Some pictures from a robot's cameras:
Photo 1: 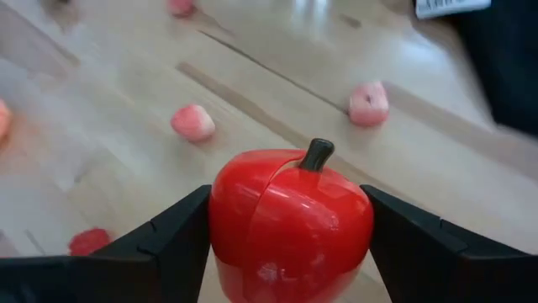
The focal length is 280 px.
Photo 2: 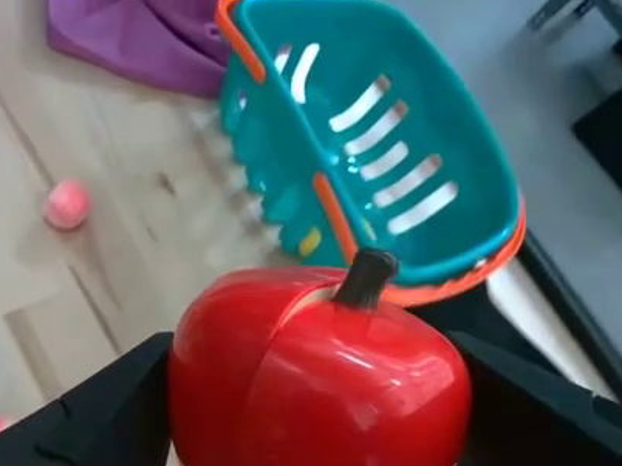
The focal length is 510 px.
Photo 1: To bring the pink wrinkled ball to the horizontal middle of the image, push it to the left.
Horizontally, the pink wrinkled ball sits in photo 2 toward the left.
